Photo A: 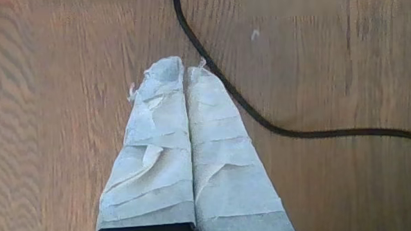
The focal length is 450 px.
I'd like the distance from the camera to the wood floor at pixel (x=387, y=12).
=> 607 mm
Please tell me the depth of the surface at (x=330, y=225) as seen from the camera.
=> 622 mm
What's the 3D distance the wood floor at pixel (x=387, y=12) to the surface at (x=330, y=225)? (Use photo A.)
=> 286 mm
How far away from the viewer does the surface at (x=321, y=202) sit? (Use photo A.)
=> 619 mm
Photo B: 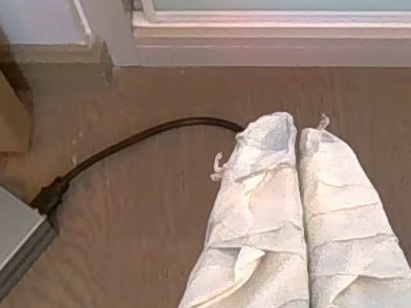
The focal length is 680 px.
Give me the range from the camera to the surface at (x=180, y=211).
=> 780 mm
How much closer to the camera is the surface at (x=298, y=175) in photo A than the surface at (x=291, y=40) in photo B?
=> 203 mm
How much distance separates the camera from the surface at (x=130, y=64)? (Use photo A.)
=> 580 mm
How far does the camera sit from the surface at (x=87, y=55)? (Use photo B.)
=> 809 mm
